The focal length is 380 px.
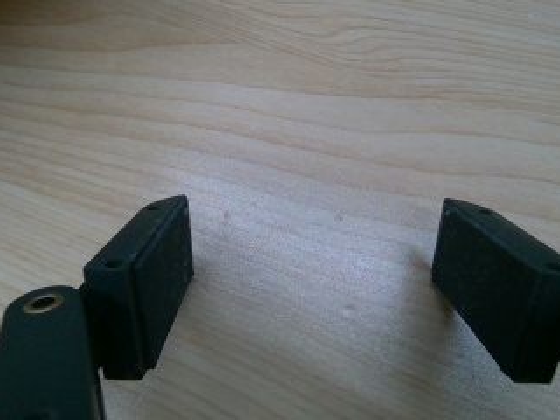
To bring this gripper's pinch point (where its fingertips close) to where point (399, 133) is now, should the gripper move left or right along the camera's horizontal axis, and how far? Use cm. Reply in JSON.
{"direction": "right", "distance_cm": 3.0}

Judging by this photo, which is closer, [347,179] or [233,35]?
[347,179]

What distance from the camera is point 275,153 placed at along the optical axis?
123 mm

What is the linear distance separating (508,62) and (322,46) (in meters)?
0.071

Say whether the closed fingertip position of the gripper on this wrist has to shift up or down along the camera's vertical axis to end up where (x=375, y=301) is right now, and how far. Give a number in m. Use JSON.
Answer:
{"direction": "down", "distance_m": 0.018}

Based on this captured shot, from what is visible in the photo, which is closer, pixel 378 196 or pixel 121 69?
pixel 378 196

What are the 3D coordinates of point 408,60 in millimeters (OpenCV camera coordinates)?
(49, -57, 144)

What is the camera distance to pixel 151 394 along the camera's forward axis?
0.090m

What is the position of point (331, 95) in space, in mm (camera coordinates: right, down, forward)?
(18, -41, 135)

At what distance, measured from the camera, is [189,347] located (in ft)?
0.313

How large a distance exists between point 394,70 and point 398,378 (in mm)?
106

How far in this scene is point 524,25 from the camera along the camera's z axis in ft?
0.503

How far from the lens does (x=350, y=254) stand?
10.7 cm

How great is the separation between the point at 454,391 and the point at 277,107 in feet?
0.325

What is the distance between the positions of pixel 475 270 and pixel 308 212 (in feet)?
0.162

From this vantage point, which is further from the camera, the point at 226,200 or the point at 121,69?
the point at 121,69

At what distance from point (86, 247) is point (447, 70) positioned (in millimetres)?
137

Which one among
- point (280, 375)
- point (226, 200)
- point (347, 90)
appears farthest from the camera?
point (347, 90)

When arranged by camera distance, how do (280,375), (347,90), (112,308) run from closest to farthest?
(112,308)
(280,375)
(347,90)

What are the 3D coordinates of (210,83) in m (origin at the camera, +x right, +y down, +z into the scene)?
(-0.025, -0.046, 0.138)

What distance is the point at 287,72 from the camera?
0.140m

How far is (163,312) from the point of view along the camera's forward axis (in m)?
0.074

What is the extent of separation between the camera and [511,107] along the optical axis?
0.133 m

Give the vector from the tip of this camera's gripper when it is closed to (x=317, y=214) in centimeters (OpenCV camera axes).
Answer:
(0.1, -0.5, 0.0)

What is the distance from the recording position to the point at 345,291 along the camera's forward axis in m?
0.102

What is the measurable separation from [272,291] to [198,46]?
0.332ft

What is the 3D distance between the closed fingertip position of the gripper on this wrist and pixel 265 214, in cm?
1.5
